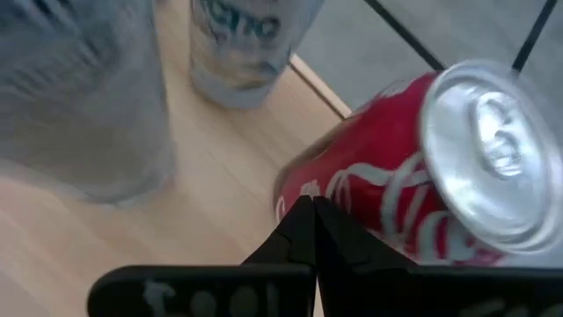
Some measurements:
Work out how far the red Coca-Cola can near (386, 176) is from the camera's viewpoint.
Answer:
Estimated at 8.8 centimetres.
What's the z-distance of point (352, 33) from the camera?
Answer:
Looks like 143.5 centimetres.
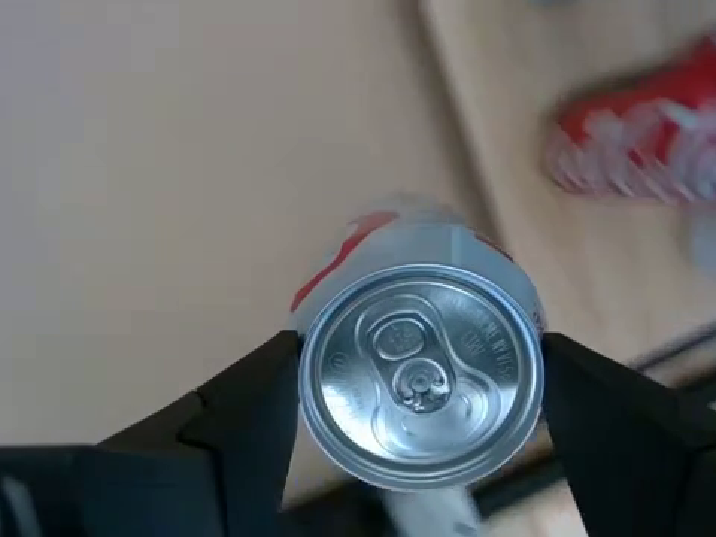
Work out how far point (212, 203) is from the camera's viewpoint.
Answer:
Estimated at 29.0 centimetres.
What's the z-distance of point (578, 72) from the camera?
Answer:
Looks like 25.6 centimetres.
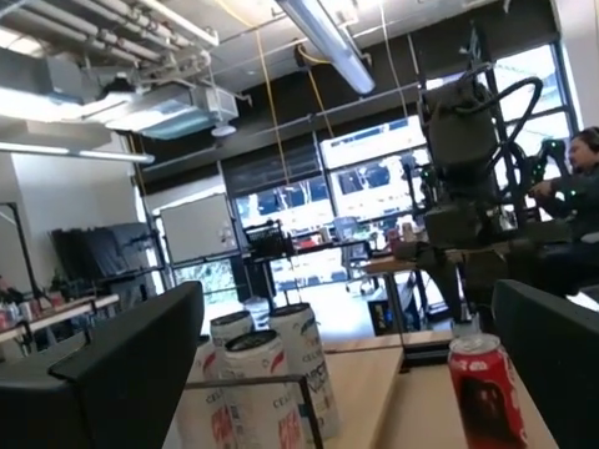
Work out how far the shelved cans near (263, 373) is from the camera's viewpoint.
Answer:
Estimated at 37.3 centimetres.
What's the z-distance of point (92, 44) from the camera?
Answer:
Looks like 355.9 centimetres.
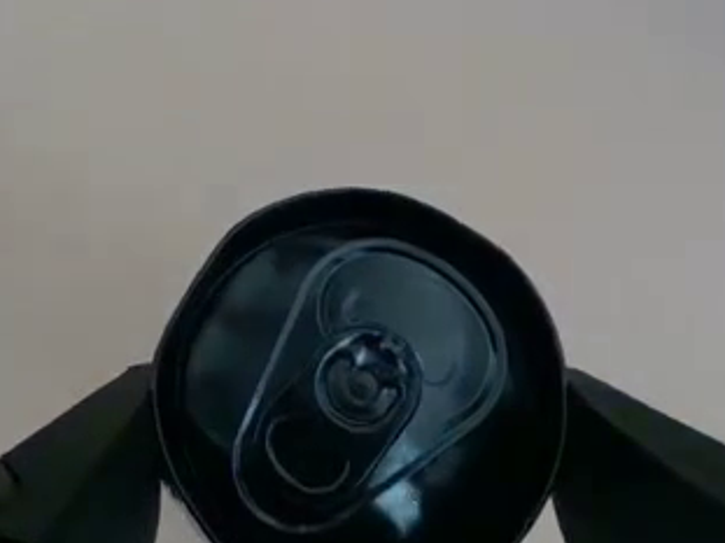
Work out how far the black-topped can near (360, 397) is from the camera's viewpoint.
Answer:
Estimated at 9.2 centimetres.
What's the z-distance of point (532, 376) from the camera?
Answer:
Looks like 9.6 centimetres.
